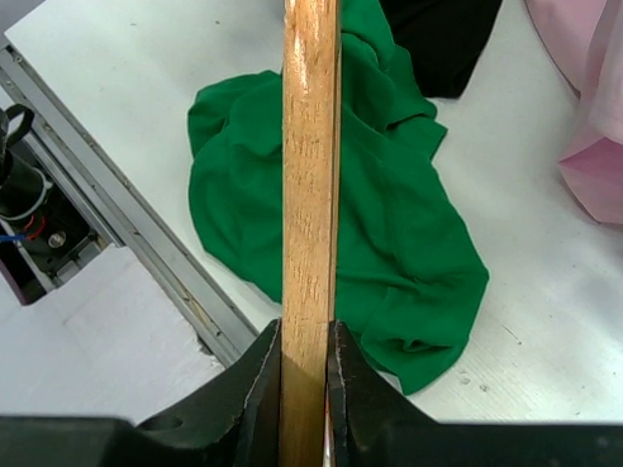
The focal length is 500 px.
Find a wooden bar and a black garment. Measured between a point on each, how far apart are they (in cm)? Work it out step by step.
Wooden bar: pixel (312, 98), depth ≈ 10.1 cm
Black garment: pixel (441, 5), depth ≈ 54.4 cm
Offset across the image ≈ 28.9 cm
Depth offset = 54.4 - 10.1 = 44.3 cm
Distance = sqrt(offset across the image^2 + depth offset^2) = sqrt(28.9^2 + 44.3^2) = 52.9 cm
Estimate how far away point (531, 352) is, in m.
0.405
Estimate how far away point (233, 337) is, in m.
0.466
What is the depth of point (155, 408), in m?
0.450
